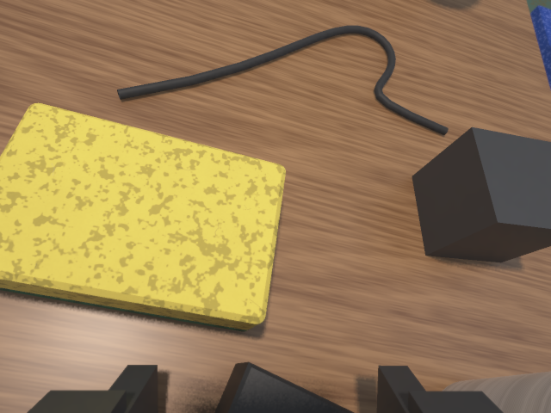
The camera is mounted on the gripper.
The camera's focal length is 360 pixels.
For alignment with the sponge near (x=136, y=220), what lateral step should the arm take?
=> left by 46 millimeters
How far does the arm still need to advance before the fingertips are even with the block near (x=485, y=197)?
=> 34 millimeters
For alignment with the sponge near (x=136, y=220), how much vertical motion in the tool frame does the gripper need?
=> up by 57 millimeters
